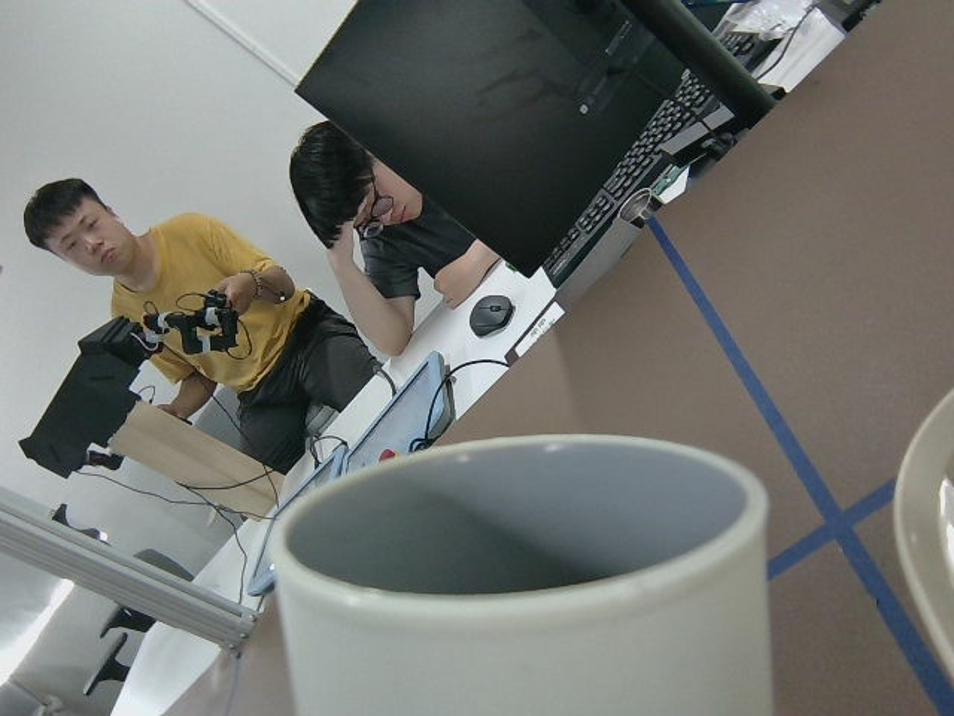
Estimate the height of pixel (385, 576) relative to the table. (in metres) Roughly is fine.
Approximately 0.25 m.
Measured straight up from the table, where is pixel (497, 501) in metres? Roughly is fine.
Approximately 0.24 m.
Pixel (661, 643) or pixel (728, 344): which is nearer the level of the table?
Pixel (728, 344).
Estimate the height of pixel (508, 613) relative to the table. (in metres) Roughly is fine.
Approximately 0.26 m.
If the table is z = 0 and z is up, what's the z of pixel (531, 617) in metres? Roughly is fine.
Approximately 0.26 m.
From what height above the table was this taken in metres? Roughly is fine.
Approximately 0.31 m.
